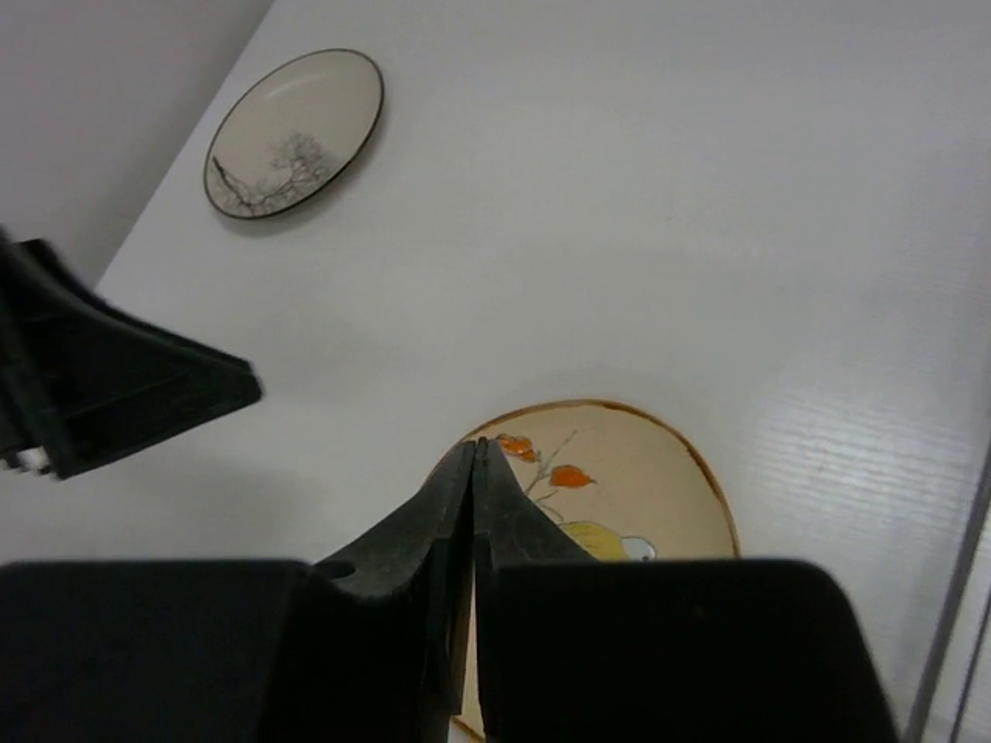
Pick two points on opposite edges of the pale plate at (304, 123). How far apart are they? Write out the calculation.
Real size ≈ 21.1 cm
Edge pixels: (218, 208), (368, 58)
Size in the image = √((368 - 218)² + (208 - 58)²) = 212 px
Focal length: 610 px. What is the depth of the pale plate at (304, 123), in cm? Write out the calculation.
Depth = focal length · real size / size in the image = 610 · 21.1 / 212 = 60.7 cm
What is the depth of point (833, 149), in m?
0.41
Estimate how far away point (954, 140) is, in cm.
38.3
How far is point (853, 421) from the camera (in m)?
0.34
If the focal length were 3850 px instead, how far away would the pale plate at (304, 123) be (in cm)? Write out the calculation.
Depth = focal length · real size / size in the image = 3850 · 21.1 / 212 = 383.2 cm
